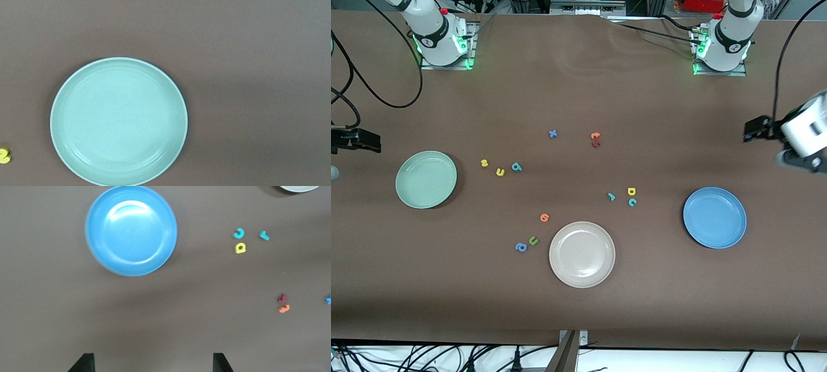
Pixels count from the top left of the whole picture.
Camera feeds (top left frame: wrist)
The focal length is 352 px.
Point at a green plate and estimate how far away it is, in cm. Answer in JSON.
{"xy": [119, 120], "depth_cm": 52.6}
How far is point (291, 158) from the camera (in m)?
0.549
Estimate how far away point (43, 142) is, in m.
0.540
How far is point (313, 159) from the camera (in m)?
0.549
